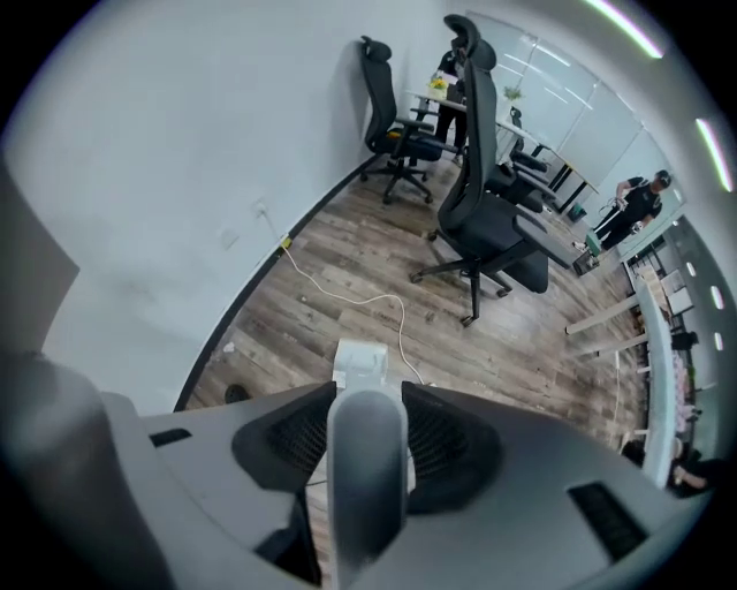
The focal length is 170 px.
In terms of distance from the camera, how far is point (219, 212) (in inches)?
21.26

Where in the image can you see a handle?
(365,483)

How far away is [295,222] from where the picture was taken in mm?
1016

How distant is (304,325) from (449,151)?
148.0 centimetres

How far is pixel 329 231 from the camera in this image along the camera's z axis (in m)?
1.115

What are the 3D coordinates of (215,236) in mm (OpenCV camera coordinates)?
(-639, -257, 575)

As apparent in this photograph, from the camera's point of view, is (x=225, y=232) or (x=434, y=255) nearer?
(x=225, y=232)

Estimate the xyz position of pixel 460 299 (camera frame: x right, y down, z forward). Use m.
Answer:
(0.553, 0.008, 0.966)

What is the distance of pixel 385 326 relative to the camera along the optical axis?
87.7 cm

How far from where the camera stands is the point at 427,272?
0.922 meters

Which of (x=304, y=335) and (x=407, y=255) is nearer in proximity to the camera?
(x=304, y=335)

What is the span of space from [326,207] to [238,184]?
72.1 cm

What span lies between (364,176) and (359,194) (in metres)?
0.225

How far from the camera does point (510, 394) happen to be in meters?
0.748

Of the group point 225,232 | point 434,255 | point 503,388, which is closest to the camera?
point 225,232

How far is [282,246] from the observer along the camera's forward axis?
98.2 cm

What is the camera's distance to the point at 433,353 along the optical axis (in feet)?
2.739

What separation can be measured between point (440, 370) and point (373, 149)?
1.516m
